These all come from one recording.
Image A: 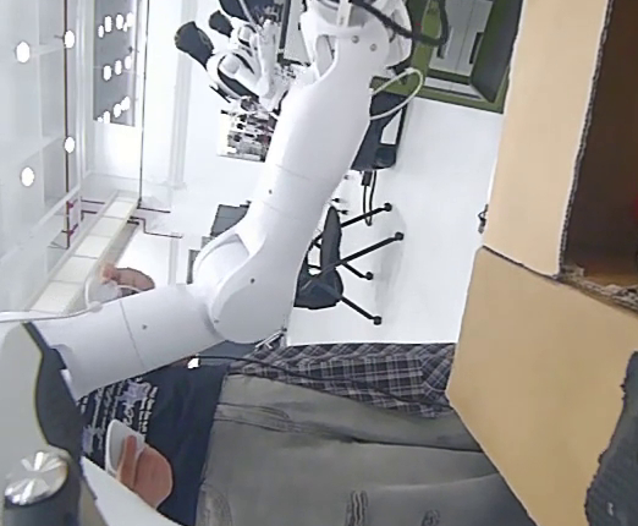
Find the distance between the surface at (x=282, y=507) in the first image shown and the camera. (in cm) 87.7 cm
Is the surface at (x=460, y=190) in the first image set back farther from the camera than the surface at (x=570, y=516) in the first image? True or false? True
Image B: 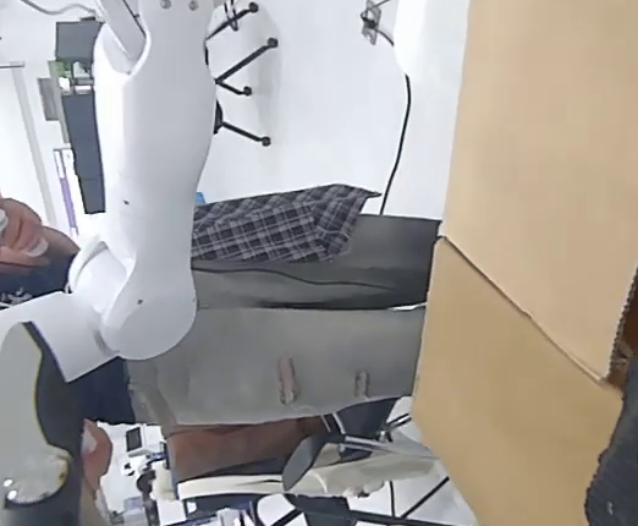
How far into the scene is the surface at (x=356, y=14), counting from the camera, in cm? 207.9 cm
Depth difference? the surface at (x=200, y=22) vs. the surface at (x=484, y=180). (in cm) 17.9 cm
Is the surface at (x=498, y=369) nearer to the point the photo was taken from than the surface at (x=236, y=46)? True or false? True
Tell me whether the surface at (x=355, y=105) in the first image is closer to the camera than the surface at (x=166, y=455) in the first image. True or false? True
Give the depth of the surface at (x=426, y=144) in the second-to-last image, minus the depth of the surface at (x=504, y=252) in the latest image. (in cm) 292.7 cm
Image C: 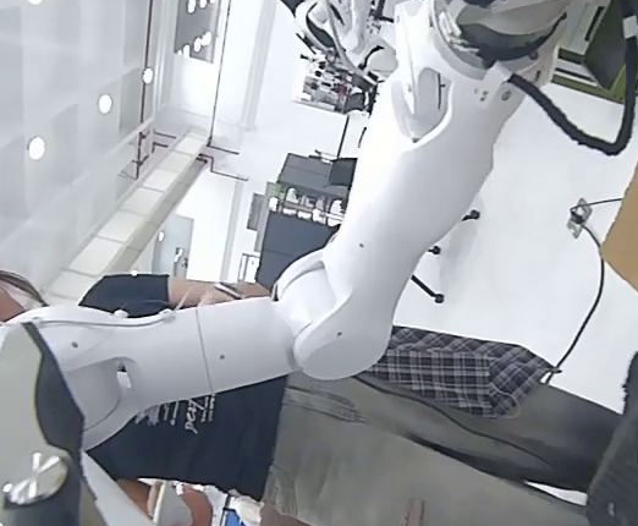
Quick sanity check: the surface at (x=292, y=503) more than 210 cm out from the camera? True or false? False
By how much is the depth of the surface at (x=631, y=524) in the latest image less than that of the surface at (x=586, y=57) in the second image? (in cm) 9.0 cm
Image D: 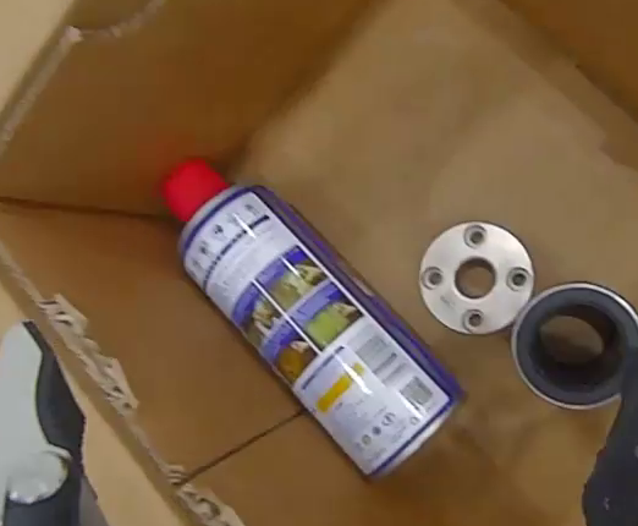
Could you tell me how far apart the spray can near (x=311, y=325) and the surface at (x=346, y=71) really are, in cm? 15.5 cm
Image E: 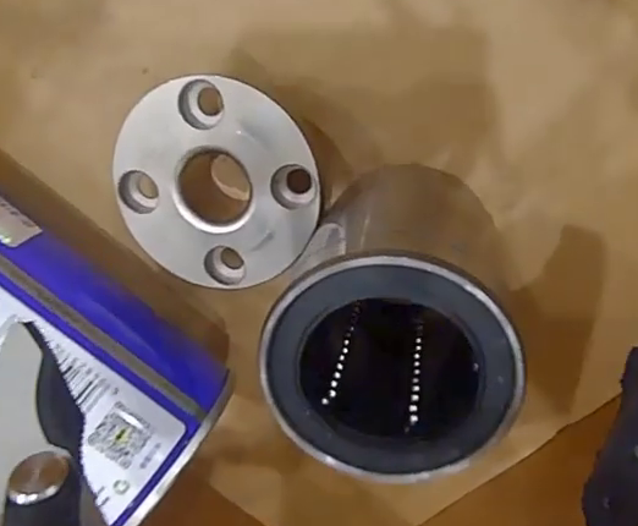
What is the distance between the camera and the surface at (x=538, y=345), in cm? 17.5 cm
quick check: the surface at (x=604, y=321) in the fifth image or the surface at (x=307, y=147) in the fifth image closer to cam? The surface at (x=307, y=147) in the fifth image
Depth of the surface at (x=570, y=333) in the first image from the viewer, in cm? 28.4 cm
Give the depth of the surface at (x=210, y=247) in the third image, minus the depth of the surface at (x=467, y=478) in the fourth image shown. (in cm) 610.0 cm
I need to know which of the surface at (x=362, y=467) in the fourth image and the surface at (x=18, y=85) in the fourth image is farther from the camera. The surface at (x=362, y=467) in the fourth image
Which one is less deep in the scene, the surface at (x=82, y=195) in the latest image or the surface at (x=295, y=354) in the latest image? The surface at (x=295, y=354) in the latest image
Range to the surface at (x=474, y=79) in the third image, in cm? 34.8 cm
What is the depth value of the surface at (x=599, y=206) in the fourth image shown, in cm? 28.8 cm
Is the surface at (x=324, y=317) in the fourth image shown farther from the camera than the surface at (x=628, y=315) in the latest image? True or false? True
